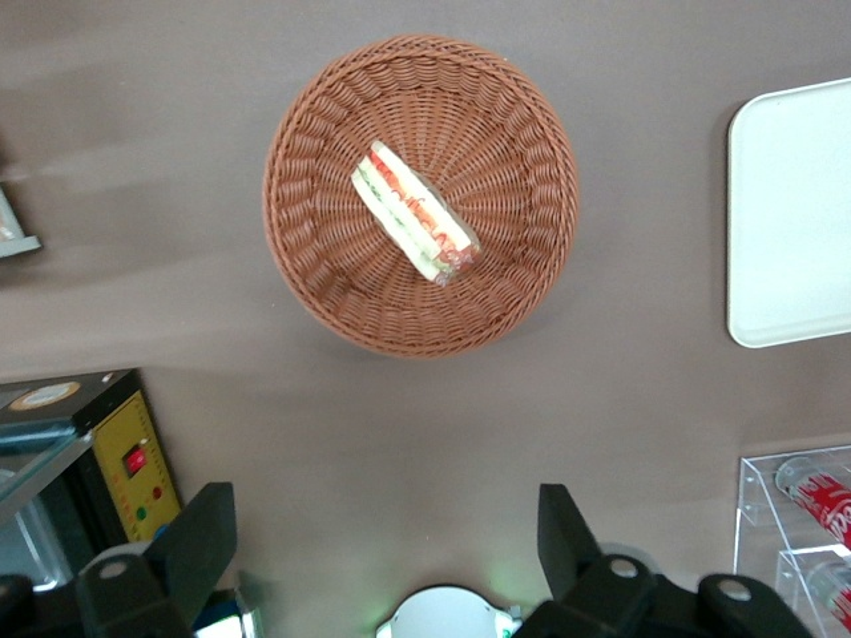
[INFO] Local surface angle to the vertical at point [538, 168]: 27°
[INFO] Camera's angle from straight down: 18°
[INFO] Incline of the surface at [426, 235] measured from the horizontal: 40°
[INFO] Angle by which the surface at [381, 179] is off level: 48°
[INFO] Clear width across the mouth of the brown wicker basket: 27 cm
